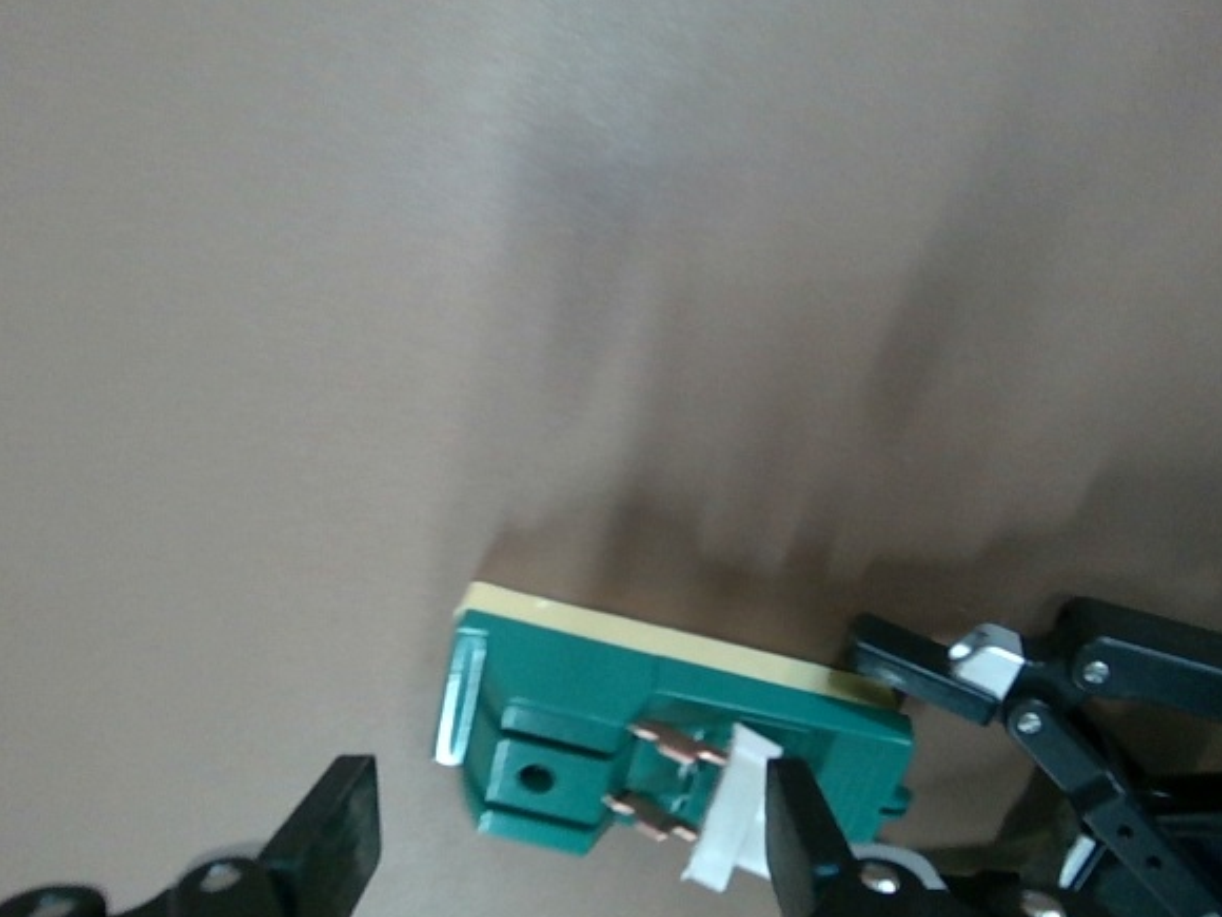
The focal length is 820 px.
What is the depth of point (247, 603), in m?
0.231
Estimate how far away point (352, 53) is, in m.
0.184
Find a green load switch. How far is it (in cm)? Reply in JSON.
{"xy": [588, 719], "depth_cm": 18.5}
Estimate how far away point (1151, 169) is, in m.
0.180
